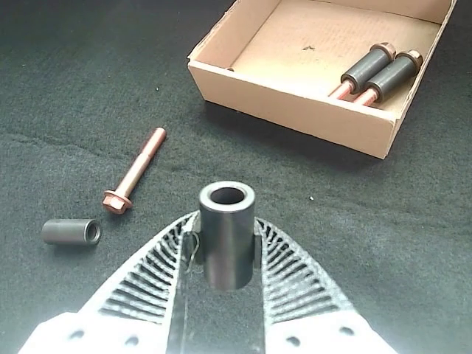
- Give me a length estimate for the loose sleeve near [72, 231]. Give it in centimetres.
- I make the loose sleeve near [72, 231] about 4 centimetres.
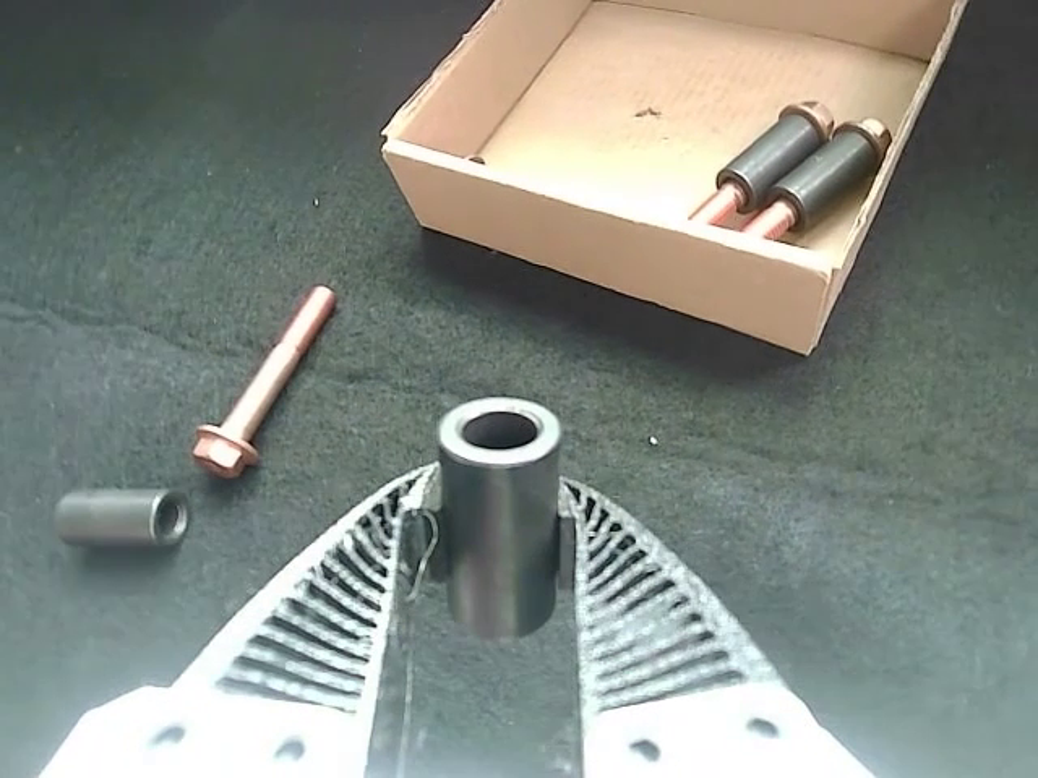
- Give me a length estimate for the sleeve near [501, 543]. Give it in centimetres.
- I make the sleeve near [501, 543] about 4 centimetres.
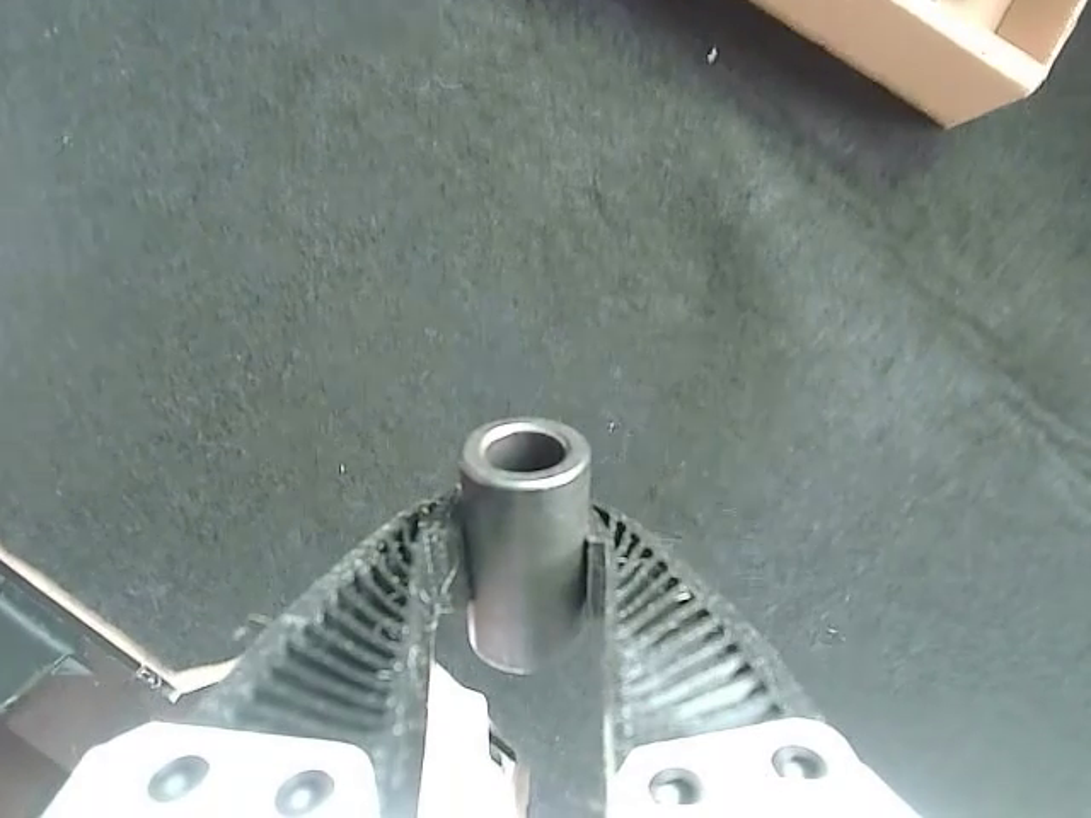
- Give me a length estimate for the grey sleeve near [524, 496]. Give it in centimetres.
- I make the grey sleeve near [524, 496] about 4 centimetres.
